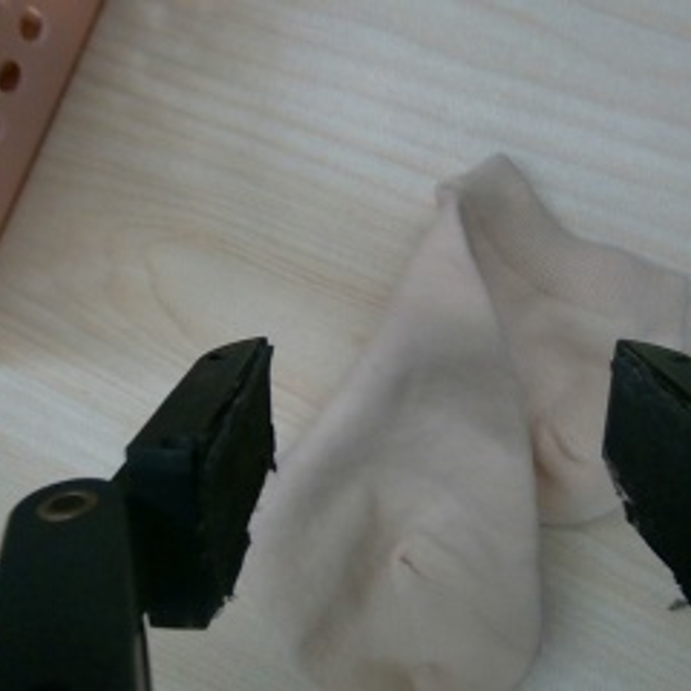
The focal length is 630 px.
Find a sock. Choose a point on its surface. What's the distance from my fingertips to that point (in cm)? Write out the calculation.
Where the fingertips would meet: pixel (434, 381), depth ≈ 11.2 cm
Sock: pixel (453, 574), depth ≈ 17.1 cm
Forward = object depth - fingertip depth = 17.1 - 11.2 = 5.9 cm
Right of the fingertips ≈ 1.0 cm
Down from the fingertips ≈ 5.6 cm
Straight-line distance = sqrt(forward^2 + right^2 + down^2) = sqrt(5.9^2 + 1.0^2 + 5.6^2) = 8.2 cm
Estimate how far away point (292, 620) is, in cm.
17.6
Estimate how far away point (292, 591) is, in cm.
17.7
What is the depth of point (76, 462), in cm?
18.6
